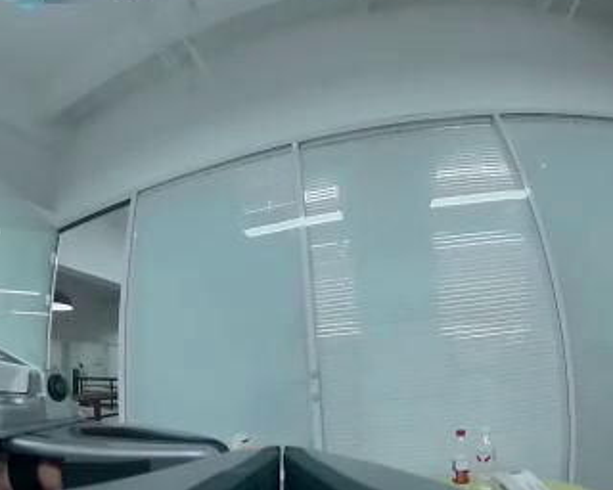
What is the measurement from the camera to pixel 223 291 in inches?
54.55

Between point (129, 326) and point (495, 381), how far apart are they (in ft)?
6.13

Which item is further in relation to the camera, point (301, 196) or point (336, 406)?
point (301, 196)

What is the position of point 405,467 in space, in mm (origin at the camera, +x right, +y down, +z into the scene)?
(434, 895, 946)

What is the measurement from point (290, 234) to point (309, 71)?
1162 mm

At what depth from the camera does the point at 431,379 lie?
1.06 meters

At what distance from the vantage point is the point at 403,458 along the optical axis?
0.96 metres

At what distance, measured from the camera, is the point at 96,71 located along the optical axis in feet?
6.26

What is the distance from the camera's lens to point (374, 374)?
3.679ft

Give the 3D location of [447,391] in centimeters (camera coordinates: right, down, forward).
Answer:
(59.4, 57.6, 103.4)

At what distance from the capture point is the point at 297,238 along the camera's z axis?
1.41 m

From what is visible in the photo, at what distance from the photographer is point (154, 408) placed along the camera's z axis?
122.2cm

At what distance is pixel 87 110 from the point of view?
228.8 centimetres

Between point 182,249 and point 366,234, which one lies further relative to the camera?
point 182,249

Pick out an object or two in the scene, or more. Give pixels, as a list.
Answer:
- telephone [529,489]

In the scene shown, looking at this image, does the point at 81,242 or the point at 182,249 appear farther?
the point at 81,242

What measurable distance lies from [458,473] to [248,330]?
3.458 feet

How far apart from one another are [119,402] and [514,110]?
2.74 meters
